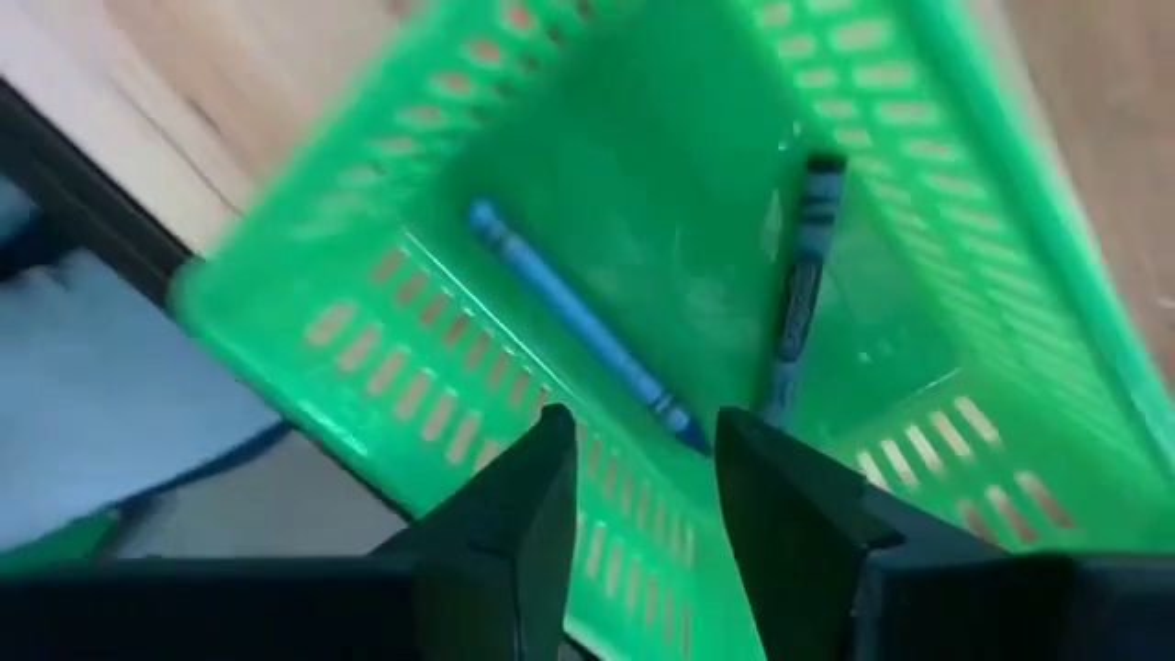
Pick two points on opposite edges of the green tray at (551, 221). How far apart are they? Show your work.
Actual size ≈ 14.6 cm
Edges: (190, 330), (1133, 330)
Size in the image = 1133 − 190 = 943 px
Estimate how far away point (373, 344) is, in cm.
12.2
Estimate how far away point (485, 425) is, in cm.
13.5
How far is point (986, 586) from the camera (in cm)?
4.3
